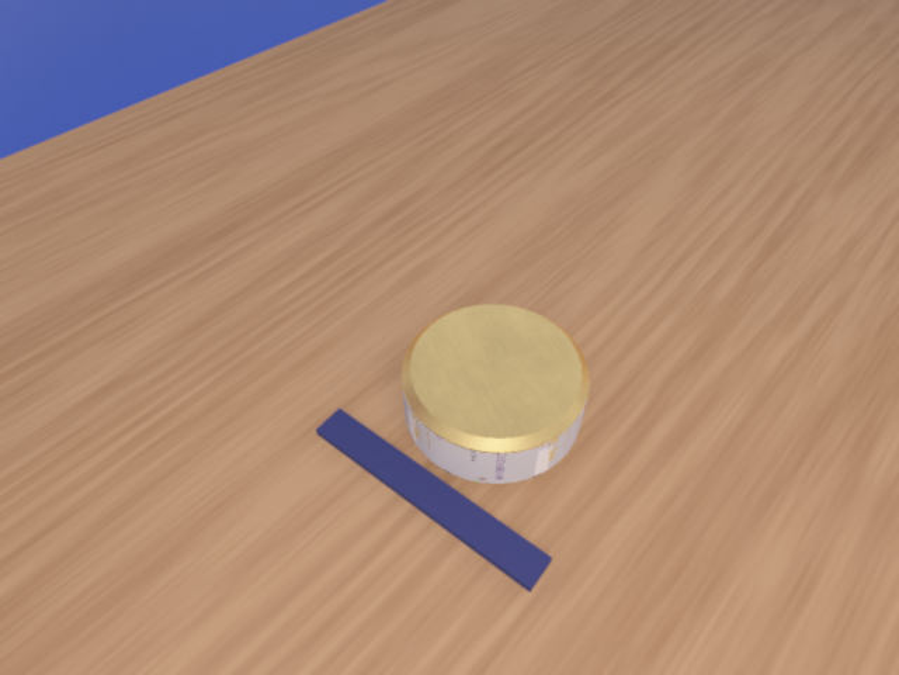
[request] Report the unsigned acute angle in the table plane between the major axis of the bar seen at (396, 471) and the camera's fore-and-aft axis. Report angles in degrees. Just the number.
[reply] 52
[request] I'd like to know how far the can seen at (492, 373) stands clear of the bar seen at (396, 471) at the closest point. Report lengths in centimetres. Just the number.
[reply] 0.4
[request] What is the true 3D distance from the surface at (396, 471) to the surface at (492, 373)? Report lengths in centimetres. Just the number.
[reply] 6.1
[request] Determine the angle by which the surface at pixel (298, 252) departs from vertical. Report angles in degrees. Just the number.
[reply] 90
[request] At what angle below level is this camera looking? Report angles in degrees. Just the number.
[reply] 48
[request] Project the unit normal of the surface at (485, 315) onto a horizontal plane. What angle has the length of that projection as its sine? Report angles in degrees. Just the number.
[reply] 0
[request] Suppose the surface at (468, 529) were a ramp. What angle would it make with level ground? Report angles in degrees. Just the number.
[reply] 1
